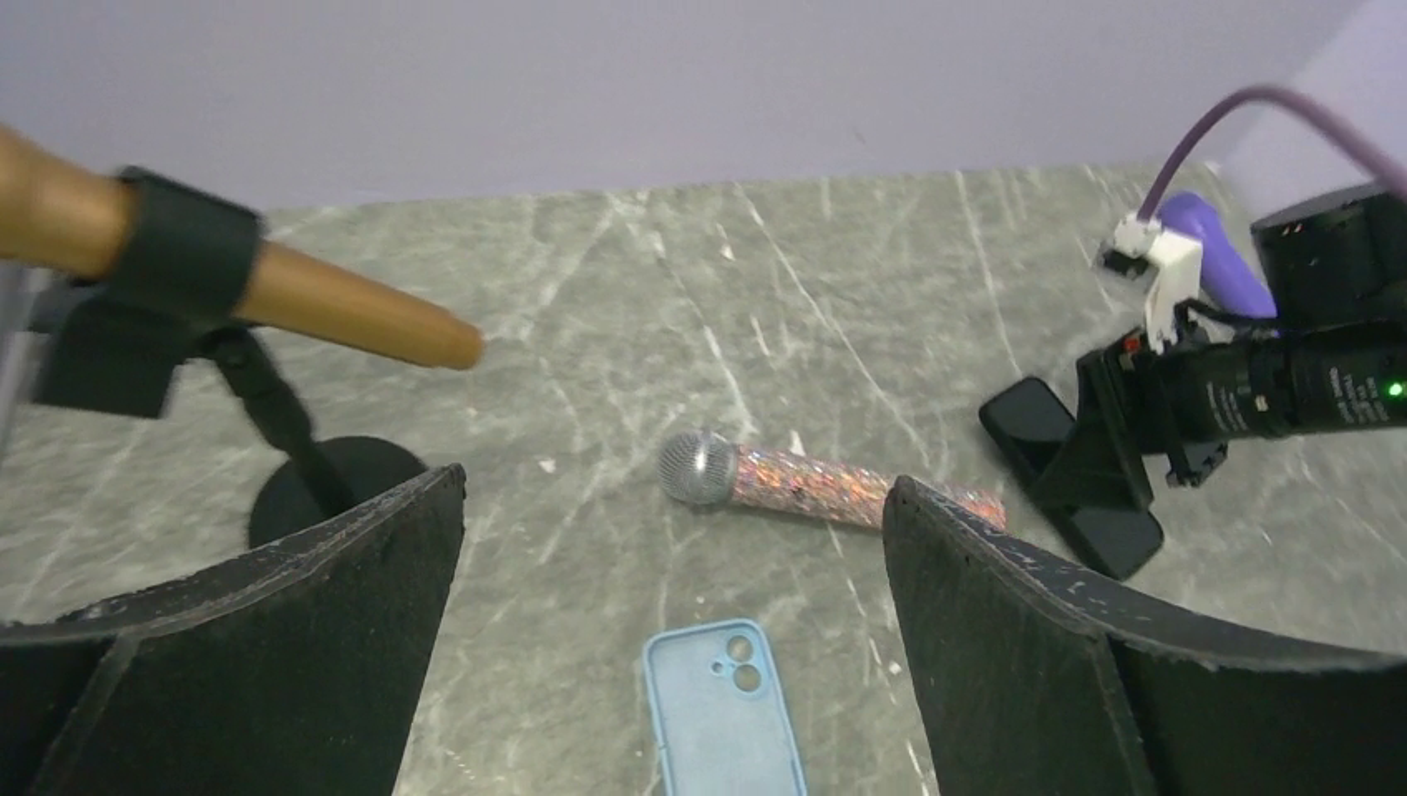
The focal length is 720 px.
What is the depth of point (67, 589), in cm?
40.0
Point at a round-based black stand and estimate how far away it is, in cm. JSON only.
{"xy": [374, 465], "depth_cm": 45.1}
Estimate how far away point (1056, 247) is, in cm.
69.0
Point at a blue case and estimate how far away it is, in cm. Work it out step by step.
Position in the image: (725, 738)
Endpoints: (655, 727), (784, 704)
Size in pixels = sqrt((784 - 655)^2 + (727 - 704)^2) = 131 px
Actual size ≈ 7.6 cm
Distance from the camera = focal length * actual size / size in pixels = 720 * 7.6 / 131 = 41.8 cm
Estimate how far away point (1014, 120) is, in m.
0.702
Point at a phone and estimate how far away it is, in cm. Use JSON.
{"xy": [1110, 538], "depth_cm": 49.2}
